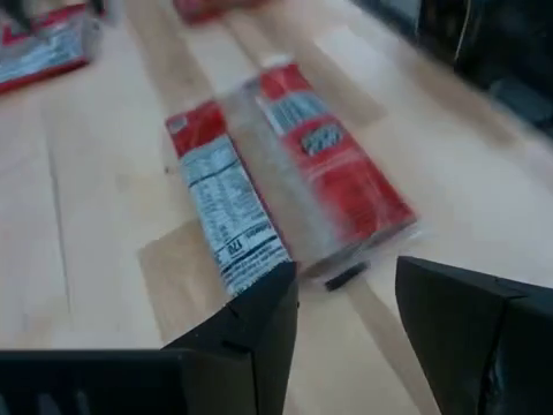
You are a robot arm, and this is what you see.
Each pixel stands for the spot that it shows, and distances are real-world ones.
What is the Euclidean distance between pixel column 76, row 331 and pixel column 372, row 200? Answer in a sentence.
A straight line from pixel column 76, row 331 to pixel column 372, row 200 would be 6.7 inches long.
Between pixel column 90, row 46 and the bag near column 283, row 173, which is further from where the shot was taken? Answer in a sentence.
Comparing the bag near column 283, row 173 with pixel column 90, row 46, the object at greater depth is pixel column 90, row 46.
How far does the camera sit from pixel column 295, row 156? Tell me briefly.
Pixel column 295, row 156 sits 8.5 inches from the camera.
